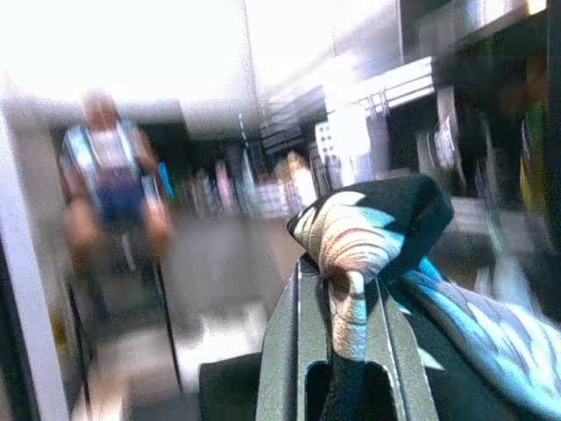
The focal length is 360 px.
1. Pixel (337, 328) to pixel (465, 349), how far, in cm? Spell it out.
five centimetres
2. i need the depth for pixel (420, 310)
Use cm. Spell it out.
ten centimetres
3. Give me the range from the camera to pixel (337, 328). Use cm. Spell it out.
seven centimetres
4. ok so pixel (377, 379) and pixel (310, 212), which one is further away from the camera in this shot
pixel (310, 212)
5. How far away from the viewer does pixel (396, 373) sit, in cm? Spell it out.
six centimetres
6. Measure pixel (465, 331) to pixel (377, 379), straight line. Use cm. Spell it out.
four centimetres
7. For this image, determine the depth of pixel (465, 331). Use cm. Spell it out.
ten centimetres
